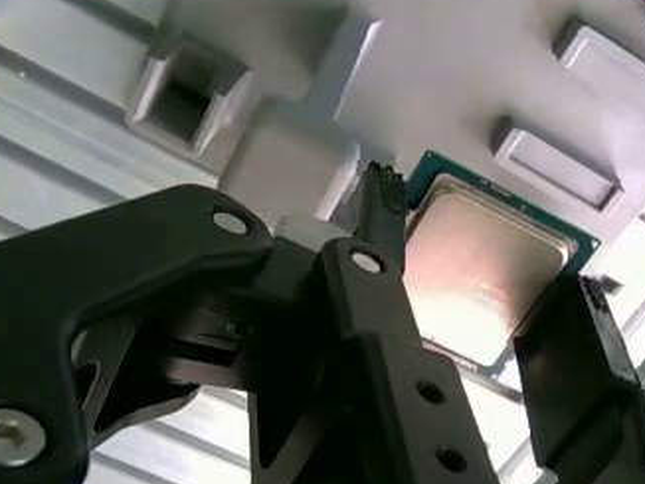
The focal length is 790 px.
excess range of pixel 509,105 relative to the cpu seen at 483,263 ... 180 millimetres.
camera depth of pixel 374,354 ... 91 millimetres.
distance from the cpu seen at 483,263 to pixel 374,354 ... 63 millimetres.
